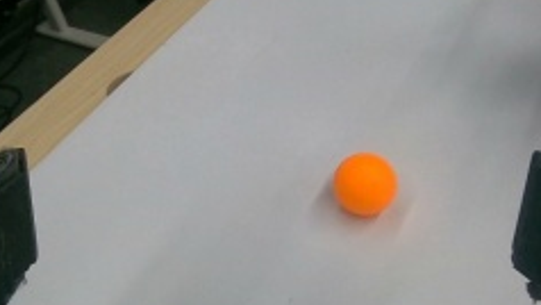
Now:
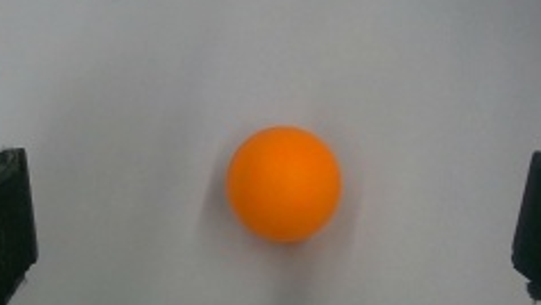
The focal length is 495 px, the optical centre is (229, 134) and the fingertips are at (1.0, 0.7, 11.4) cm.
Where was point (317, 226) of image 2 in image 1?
[377, 211]
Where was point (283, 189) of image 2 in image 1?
[360, 181]
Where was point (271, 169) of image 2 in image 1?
[355, 170]
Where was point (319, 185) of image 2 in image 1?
[381, 186]
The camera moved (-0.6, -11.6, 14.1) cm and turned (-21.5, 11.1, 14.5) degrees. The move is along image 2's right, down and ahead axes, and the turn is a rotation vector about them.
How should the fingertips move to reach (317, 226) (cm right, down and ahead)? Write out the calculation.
In image 1: (377, 211)
Lens distortion: small
Corrected for the turn = (377, 211) rotated by (21.5, -11.1, -14.5) degrees = (270, -2)
Disparity in y = -2 − 226 = -228 px
Pixels from centre = -2 − 134 = -136 px
Depth = (focal length × move down − pixels from centre × move ahead) ÷ disparity = (495 × (-11.6) − (-136) × 14.1) ÷ (-228) = (-5742 − (-1917.6)) ÷ (-228) = -3824.4 ÷ (-228) = 16.8 cm
Right of the camera = (x − centre x) × depth ÷ focal length = (317 − 229) × 16.8 ÷ 495 = 3.0 cm
Down from the camera = (y − centre y) × depth ÷ focal length = (226 − 134) × 16.8 ÷ 495 = 3.1 cm
Offset = (right, down, depth) − fingertips = (3.0, 3.1, 16.8) − (1.0, 0.7, 11.4) = (2.0, 2.4, 5.4) cm
Between the fingers? no
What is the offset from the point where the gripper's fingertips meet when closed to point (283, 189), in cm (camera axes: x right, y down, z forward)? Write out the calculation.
In image 1: (360, 181)
Lens distortion: small
Corrected for the turn = (360, 181) rotated by (21.5, -11.1, -14.5) degrees = (248, -29)
Disparity in y = -29 − 189 = -218 px
Pixels from centre = -29 − 134 = -163 px
Depth = (focal length × move down − pixels from centre × move ahead) ÷ disparity = (495 × (-11.6) − (-163) × 14.1) ÷ (-218) = (-5742 − (-2298.3)) ÷ (-218) = -3443.7 ÷ (-218) = 15.8 cm
Right of the camera = (x − centre x) × depth ÷ focal length = (283 − 229) × 15.8 ÷ 495 = 1.7 cm
Down from the camera = (y − centre y) × depth ÷ focal length = (189 − 134) × 15.8 ÷ 495 = 1.8 cm
Offset = (right, down, depth) − fingertips = (1.7, 1.8, 15.8) − (1.0, 0.7, 11.4) = (0.7, 1.1, 4.4) cm
Between the fingers? no
